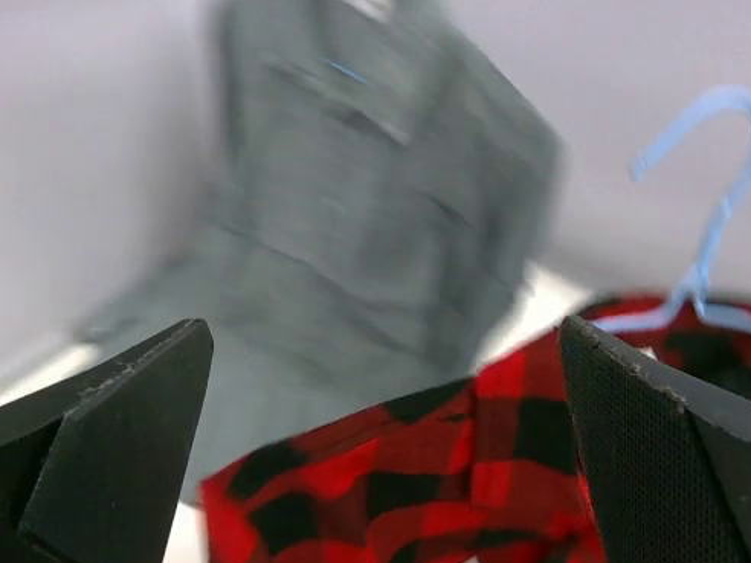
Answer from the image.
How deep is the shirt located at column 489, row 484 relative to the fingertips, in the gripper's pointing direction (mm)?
That'd be 22 mm.
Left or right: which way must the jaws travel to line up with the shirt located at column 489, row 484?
Pretty sure it's right.
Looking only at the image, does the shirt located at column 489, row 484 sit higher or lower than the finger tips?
In the image, the shirt located at column 489, row 484 appears lower than the finger tips.
